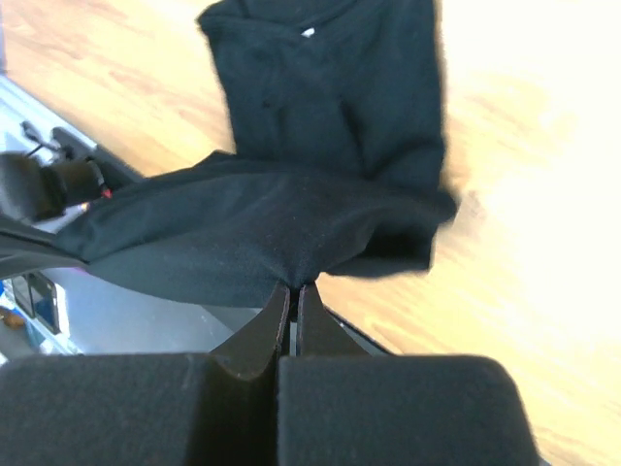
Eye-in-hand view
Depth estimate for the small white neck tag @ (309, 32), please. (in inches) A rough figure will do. Approx. 12 inches
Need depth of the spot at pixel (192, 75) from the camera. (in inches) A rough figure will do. Approx. 16 inches
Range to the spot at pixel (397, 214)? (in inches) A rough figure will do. Approx. 10 inches
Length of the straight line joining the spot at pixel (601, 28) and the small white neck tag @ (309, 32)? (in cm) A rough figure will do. Approx. 20 centimetres
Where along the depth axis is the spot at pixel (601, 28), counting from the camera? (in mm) Approx. 231 millimetres
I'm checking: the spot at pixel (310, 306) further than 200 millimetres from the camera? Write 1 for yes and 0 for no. 0
